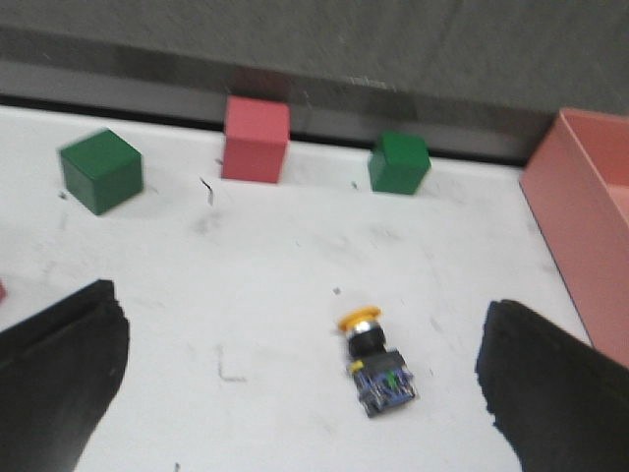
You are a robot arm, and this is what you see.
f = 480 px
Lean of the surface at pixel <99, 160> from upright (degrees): 90
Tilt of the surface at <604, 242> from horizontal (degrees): 86
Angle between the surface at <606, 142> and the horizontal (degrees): 88
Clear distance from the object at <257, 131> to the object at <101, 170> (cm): 7.4
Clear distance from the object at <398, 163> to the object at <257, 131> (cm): 9.6
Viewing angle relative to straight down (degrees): 40
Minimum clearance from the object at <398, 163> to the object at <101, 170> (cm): 22.8
